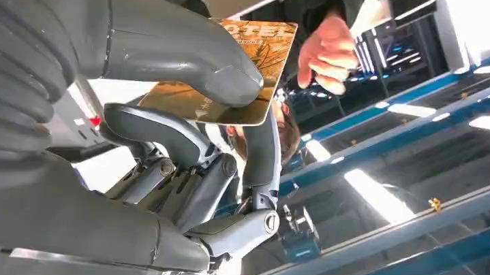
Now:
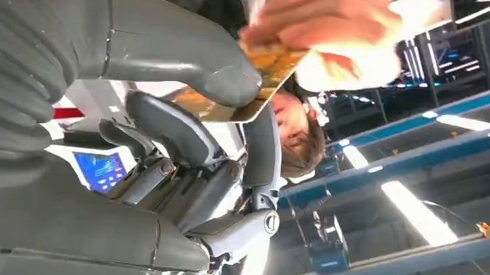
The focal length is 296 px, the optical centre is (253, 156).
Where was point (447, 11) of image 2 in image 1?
[386, 10]
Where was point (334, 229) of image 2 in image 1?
[305, 220]
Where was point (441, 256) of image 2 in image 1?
[401, 232]
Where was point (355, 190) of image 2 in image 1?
[320, 181]
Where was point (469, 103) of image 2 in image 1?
[415, 92]
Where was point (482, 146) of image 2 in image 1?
[429, 130]
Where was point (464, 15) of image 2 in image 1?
[402, 13]
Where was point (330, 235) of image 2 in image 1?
[301, 226]
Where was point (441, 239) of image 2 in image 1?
[400, 217]
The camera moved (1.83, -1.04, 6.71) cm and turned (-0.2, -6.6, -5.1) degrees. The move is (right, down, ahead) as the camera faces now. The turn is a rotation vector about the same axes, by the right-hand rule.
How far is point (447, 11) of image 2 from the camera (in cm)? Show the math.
Same point in image 1: (386, 10)
Lens distortion: small
With the camera's turn undone = (386, 10) rotated by (0.2, 6.6, 5.1) degrees = (443, 14)
Disparity in x = 443 − 447 = -4 px, too small to triangulate
Estimated depth ≈ 234.5 cm
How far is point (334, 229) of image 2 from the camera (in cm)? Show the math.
Same point in image 1: (305, 220)
Lens distortion: small
With the camera's turn undone = (305, 220) rotated by (0.2, 6.6, 5.1) degrees = (335, 227)
Disparity in y = 227 − 229 = -2 px, too small to triangulate
Estimated depth ≈ 204.3 cm
